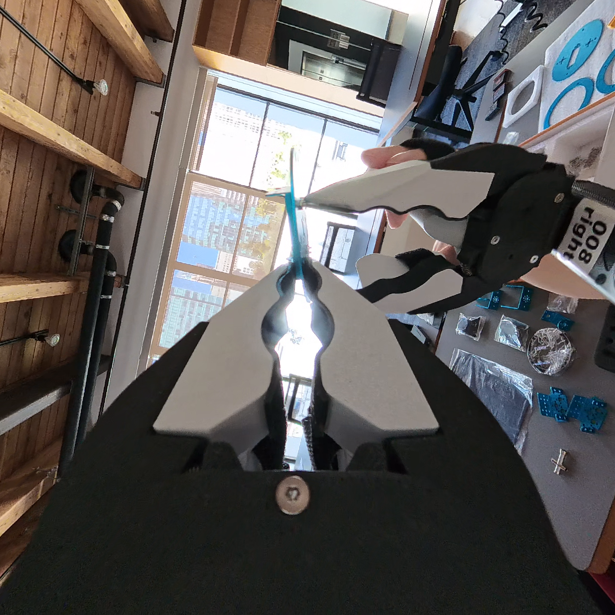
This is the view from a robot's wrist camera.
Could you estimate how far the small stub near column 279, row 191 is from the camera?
That's 13.0 centimetres.
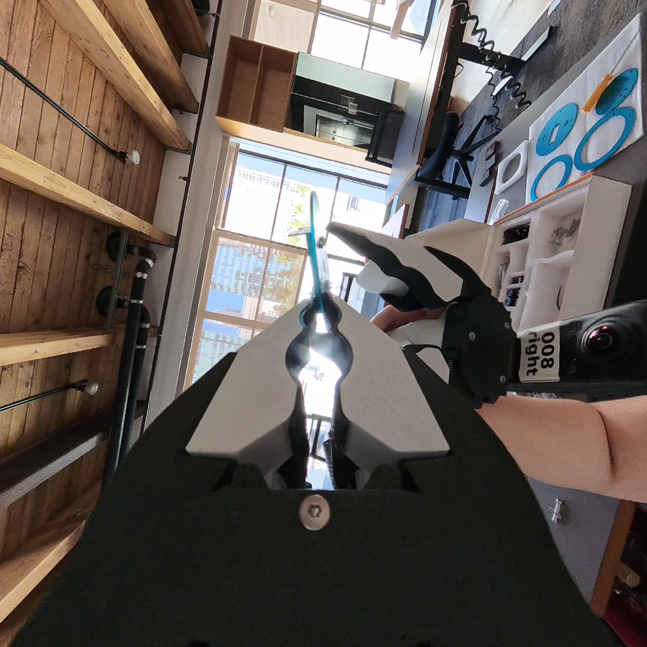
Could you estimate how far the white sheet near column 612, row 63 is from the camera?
That's 61.9 centimetres.
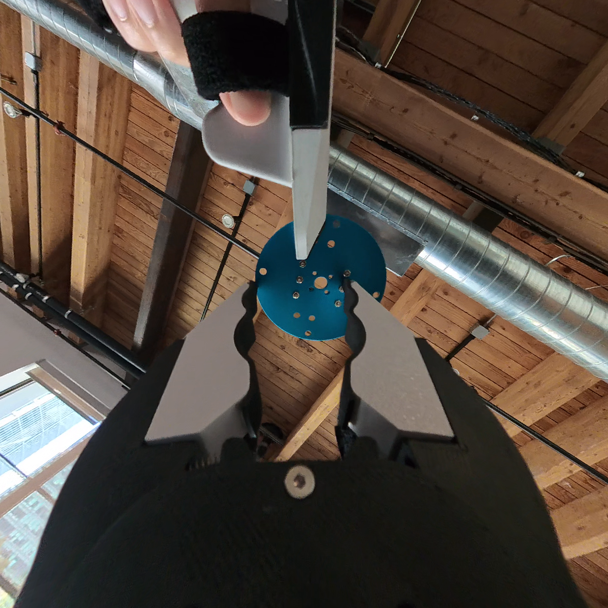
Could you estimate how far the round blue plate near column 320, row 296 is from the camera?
That's 15.8 centimetres.
